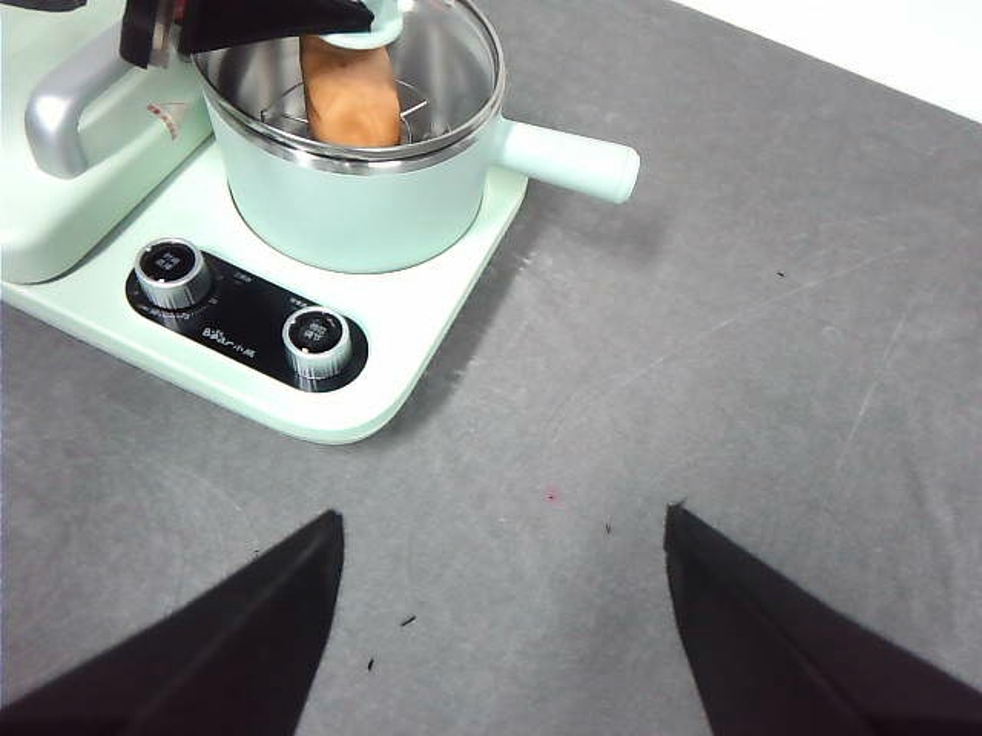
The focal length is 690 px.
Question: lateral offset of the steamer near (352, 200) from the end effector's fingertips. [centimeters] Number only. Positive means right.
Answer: -7.6

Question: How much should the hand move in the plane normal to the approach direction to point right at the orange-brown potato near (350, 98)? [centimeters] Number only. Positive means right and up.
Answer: (-7.9, +7.1)

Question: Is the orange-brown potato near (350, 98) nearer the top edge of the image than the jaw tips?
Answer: yes

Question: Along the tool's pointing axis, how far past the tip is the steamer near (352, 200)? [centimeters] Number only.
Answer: 24.7

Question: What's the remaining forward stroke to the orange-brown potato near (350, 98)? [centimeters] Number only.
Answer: 28.0

